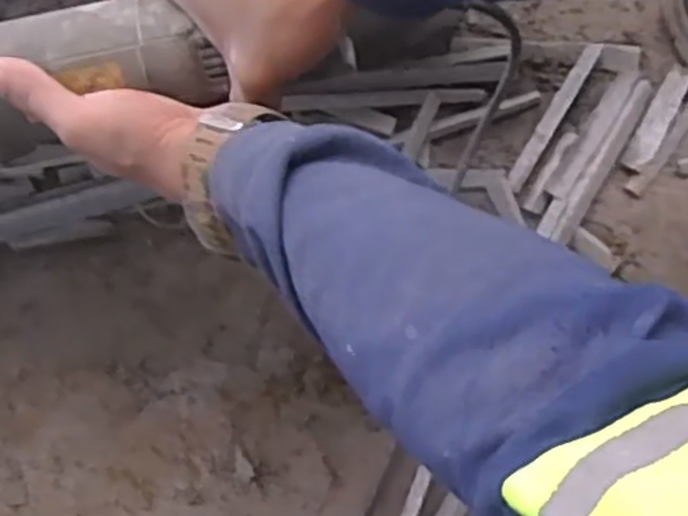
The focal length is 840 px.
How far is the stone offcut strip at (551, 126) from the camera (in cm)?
63.9
